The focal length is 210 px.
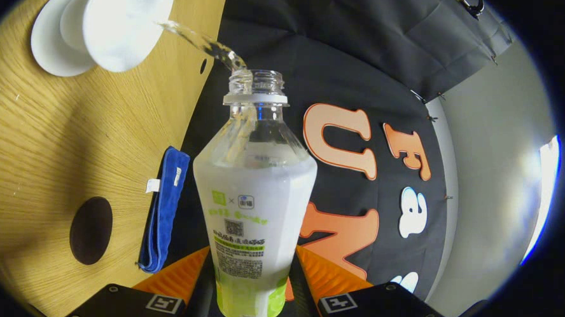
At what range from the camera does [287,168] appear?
0.077 meters

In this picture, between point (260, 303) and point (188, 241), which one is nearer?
point (260, 303)

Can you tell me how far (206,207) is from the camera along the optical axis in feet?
0.276

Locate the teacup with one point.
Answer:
(127, 12)

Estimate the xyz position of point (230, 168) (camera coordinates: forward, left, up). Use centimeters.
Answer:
(7.3, 1.9, -0.4)

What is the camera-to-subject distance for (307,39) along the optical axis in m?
0.792

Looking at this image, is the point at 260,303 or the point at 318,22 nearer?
the point at 260,303

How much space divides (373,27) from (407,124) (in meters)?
0.584

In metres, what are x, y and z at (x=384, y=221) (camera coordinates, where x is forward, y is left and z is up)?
(0.660, -0.387, -0.259)

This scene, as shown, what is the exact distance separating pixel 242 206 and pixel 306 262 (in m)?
0.068

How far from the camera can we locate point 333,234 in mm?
559

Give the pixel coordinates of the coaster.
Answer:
(90, 230)

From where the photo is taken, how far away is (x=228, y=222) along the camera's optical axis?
0.262 feet

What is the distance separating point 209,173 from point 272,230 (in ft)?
0.126

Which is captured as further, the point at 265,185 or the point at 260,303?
the point at 260,303

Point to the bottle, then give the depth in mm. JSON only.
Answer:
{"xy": [254, 202], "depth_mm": 75}

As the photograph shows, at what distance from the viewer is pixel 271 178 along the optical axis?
7.3cm

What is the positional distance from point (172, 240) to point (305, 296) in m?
0.495

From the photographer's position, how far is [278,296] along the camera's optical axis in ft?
0.370

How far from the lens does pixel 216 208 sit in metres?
0.080
